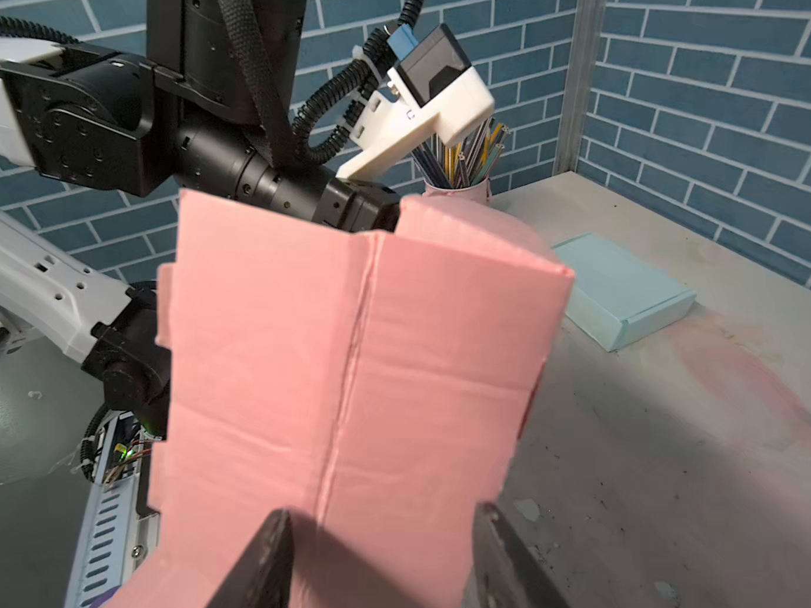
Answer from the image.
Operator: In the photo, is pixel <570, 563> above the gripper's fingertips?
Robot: No.
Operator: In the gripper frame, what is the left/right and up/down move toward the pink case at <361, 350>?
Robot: Shift 0.2 centimeters left and 4.0 centimeters up.
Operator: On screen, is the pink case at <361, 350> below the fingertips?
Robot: No.
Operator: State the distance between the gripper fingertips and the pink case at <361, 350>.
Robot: 4.1 centimeters from the fingertips.
